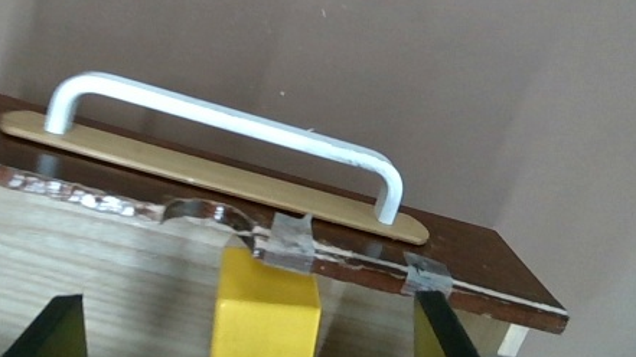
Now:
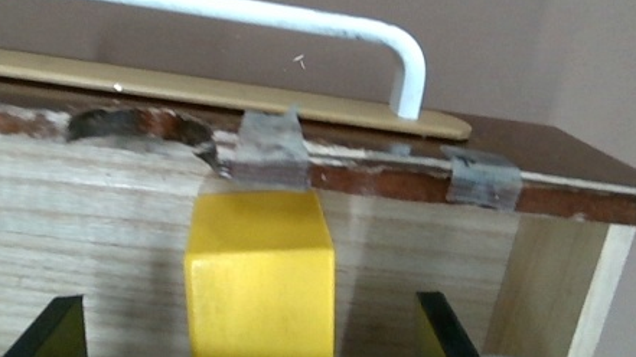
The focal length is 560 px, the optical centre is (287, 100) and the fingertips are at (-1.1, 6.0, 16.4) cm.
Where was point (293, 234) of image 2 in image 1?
[294, 295]
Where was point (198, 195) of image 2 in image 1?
[224, 246]
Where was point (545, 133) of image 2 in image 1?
[485, 238]
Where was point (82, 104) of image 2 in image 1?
[169, 195]
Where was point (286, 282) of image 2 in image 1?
[284, 327]
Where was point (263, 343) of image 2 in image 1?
out of view
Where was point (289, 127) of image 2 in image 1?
[304, 230]
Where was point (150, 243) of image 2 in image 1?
[183, 277]
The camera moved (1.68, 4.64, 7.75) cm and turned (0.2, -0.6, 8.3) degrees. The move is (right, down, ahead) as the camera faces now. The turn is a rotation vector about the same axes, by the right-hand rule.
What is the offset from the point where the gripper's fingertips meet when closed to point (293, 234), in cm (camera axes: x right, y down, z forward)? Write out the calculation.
Same point in image 1: (294, 295)
Lens distortion: small
With the camera's turn undone = (294, 295) rotated by (-0.2, 0.6, -8.3) degrees = (328, 294)
Parallax in y = 294 − 234 = 60 px
Pixels from centre = 294 − 100 = 194 px
Depth = (focal length × move down − pixels from centre × move ahead) ÷ parallax = (560 × 4.64 − 194 × 7.75) ÷ 60 = (2598.4 − 1503.5) ÷ 60 = 1094.9 ÷ 60 = 18.2 cm
Right of the camera = (x − centre x) × depth ÷ focal length = (293 − 287) × 18.2 ÷ 560 = 0.2 cm
Down from the camera = (y − centre y) × depth ÷ focal length = (234 − 100) × 18.2 ÷ 560 = 4.4 cm
From the fingertips = (right, down, depth) − fingertips = (0.2, 4.4, 18.2) − (-1.1, 6.0, 16.4) = (1.3, -1.6, 1.8) cm
Between the fingers? no
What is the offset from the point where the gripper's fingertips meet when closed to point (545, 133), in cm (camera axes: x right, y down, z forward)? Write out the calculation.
Same point in image 1: (485, 238)
Lens distortion: small
With the camera's turn undone = (485, 238) rotated by (-0.2, 0.6, -8.3) degrees = (510, 210)
Parallax in y = 210 − 133 = 77 px
Pixels from centre = 210 − 100 = 110 px
Depth = (focal length × move down − pixels from centre × move ahead) ÷ parallax = (560 × 4.64 − 110 × 7.75) ÷ 77 = (2598.4 − 852.5) ÷ 77 = 1745.9 ÷ 77 = 22.7 cm
Right of the camera = (x − centre x) × depth ÷ focal length = (545 − 287) × 22.7 ÷ 560 = 10.5 cm
Down from the camera = (y − centre y) × depth ÷ focal length = (133 − 100) × 22.7 ÷ 560 = 1.3 cm
From the fingertips = (right, down, depth) − fingertips = (10.5, 1.3, 22.7) − (-1.1, 6.0, 16.4) = (11.6, -4.7, 6.3) cm
Between the fingers? no
